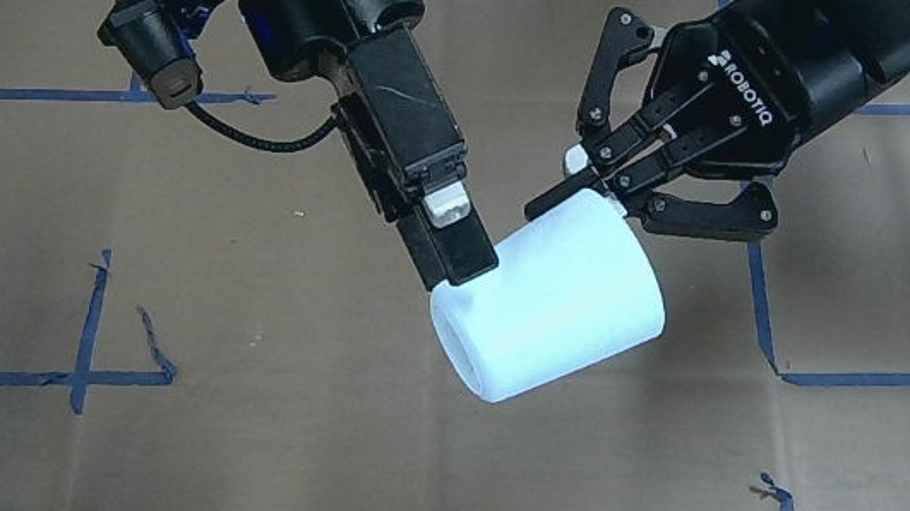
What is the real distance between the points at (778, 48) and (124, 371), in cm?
53.9
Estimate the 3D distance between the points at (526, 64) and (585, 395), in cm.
29.3
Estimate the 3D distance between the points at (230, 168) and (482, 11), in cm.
25.1
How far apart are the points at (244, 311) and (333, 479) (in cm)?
14.5
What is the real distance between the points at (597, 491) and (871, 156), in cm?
35.7
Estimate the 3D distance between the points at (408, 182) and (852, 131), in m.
0.60
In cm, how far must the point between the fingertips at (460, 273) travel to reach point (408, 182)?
7.1
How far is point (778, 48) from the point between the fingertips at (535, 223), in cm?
13.4
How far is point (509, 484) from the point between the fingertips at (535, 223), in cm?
32.7
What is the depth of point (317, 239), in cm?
90.5
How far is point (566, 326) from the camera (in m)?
0.52
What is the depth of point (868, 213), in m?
0.94
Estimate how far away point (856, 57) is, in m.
0.54
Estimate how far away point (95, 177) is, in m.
0.92
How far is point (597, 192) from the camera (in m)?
0.53
